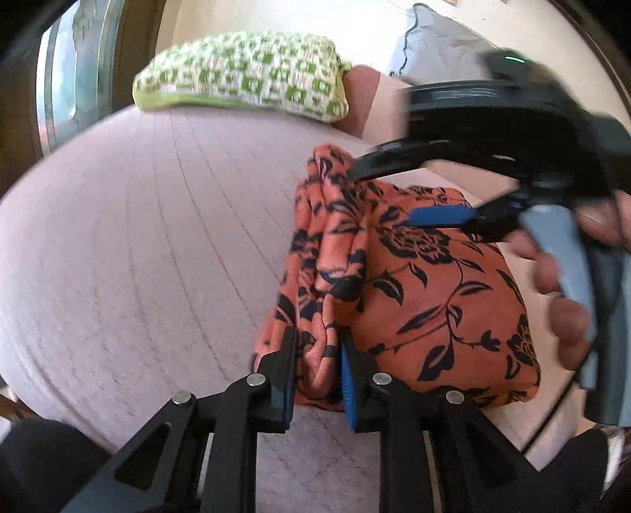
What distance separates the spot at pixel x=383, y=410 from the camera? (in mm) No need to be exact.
Estimated at 67 mm.
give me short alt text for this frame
Gripper at folded floral cloth on sofa
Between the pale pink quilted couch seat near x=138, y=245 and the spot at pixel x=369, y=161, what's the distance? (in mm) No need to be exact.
About 176 mm apart.
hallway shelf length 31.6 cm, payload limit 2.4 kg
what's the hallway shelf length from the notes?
31.6 cm
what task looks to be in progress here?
Someone seems to be folding or picking up a piece of cloth with hand-held grippers.
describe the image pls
A wide-angle view of black gripper jaws at a folded orange-red cloth with black flowers on a pale seat, with a second hand-held gripper at right and pillows behind.
